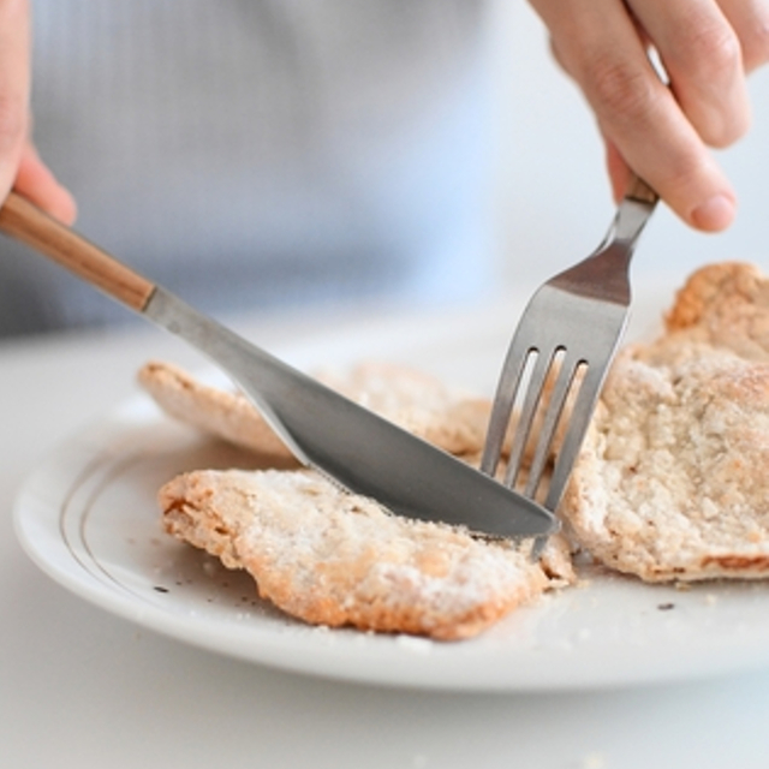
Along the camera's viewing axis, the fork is 44.6 centimetres out.
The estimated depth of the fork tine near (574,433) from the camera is 43.3 centimetres.
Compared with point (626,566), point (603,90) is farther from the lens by 9.2 centimetres.
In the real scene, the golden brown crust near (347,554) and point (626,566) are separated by 7.0 centimetres, point to point.
